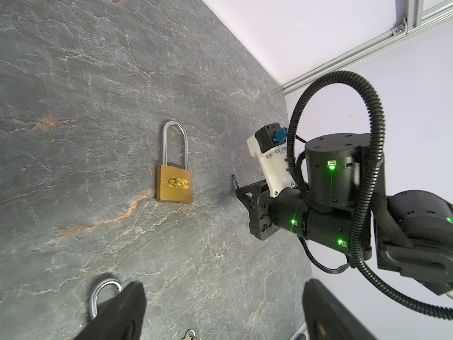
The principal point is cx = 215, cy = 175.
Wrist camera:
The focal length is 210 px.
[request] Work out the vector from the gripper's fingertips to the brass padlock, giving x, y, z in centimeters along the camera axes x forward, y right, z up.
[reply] (19.4, -6.2, 4.6)
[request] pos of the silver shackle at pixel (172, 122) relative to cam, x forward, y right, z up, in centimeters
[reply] (31.7, -7.3, 7.4)
